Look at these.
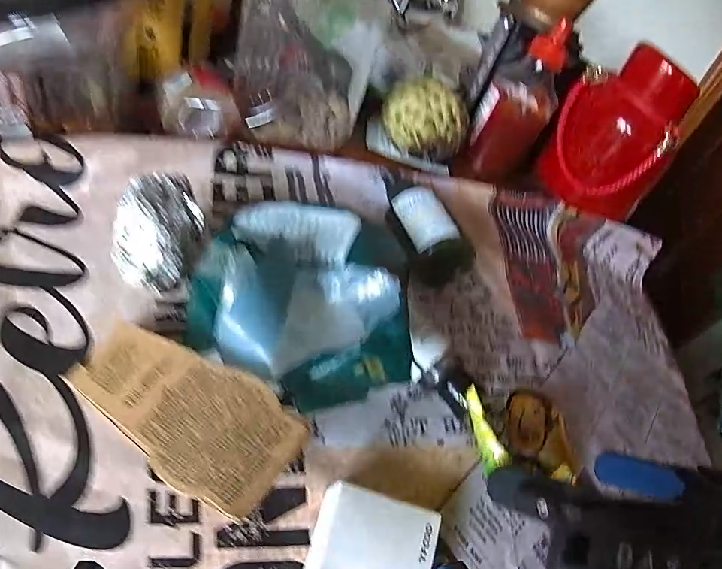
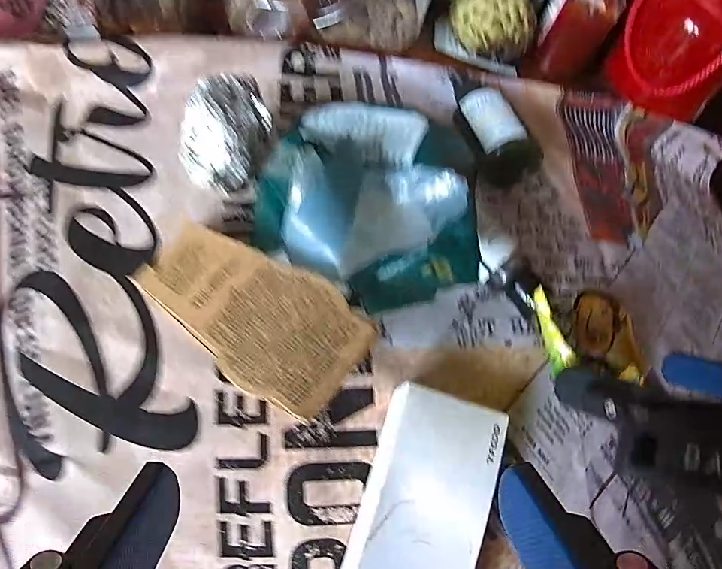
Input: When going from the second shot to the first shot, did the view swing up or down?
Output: up
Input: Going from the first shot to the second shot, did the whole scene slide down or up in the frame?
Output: up
